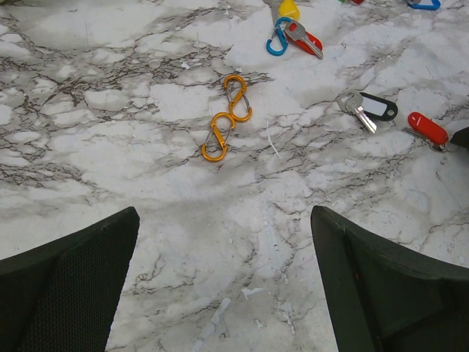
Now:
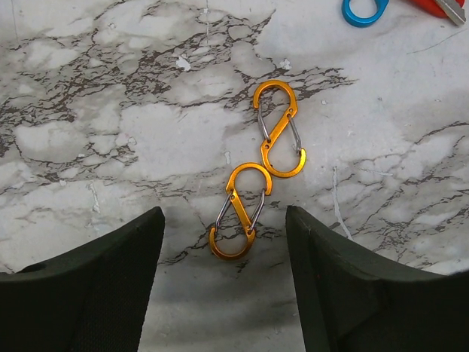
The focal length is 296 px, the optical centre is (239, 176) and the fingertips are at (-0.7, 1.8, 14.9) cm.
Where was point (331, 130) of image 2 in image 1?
[264, 101]
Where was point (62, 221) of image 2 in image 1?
[112, 142]
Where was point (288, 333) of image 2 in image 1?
[247, 202]
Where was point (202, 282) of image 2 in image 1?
[197, 175]
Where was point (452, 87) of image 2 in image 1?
[320, 85]
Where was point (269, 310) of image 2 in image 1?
[235, 190]
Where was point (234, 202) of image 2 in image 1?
[215, 131]
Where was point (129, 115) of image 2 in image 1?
[154, 88]
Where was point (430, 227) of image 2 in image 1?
[317, 148]
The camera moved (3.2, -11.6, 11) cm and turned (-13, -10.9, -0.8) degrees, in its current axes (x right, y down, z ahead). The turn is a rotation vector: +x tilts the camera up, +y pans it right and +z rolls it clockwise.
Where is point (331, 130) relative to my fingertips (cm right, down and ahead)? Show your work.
Match in image 1: (264, 101)
Lens distortion: small
Without the rotation = (264, 101) rotated by (13, 10.9, 0.8) degrees = (329, 20)
Shift in y = 20 - 130 = -110 px
Pixels from centre = 20 - 176 = -156 px
Depth = (focal length * move down - pixels from centre * move ahead) / shift = (296 * (-11.6) - (-156) * 11) / (-110) = (-3433.6 - (-1716)) / (-110) = -1717.6 / (-110) = 15.6 cm
Right of the camera = (x - centre x) * depth / focal length = (331 - 239) * 15.6 / 296 = 4.8 cm
Down from the camera = (y - centre y) * depth / focal length = (130 - 176) * 15.6 / 296 = -2.4 cm
Offset = (right, down, depth) - fingertips = (4.8, -2.4, 15.6) - (-0.7, 1.8, 14.9) = (5.5, -4.2, 0.7) cm
Between the fingers? no
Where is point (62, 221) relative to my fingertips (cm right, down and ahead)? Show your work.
Match in image 1: (112, 142)
Lens distortion: small
Without the rotation = (112, 142) rotated by (13, 10.9, 0.8) degrees = (171, 74)
Shift in y = 74 - 221 = -147 px
Pixels from centre = 74 - 176 = -102 px
Depth = (focal length * move down - pixels from centre * move ahead) / shift = (296 * (-11.6) - (-102) * 11) / (-147) = (-3433.6 - (-1122)) / (-147) = -2311.6 / (-147) = 15.7 cm
Right of the camera = (x - centre x) * depth / focal length = (62 - 239) * 15.7 / 296 = -9.4 cm
Down from the camera = (y - centre y) * depth / focal length = (221 - 176) * 15.7 / 296 = 2.4 cm
Offset = (right, down, depth) - fingertips = (-9.4, 2.4, 15.7) - (-0.7, 1.8, 14.9) = (-8.7, 0.6, 0.8) cm
Between the fingers? no
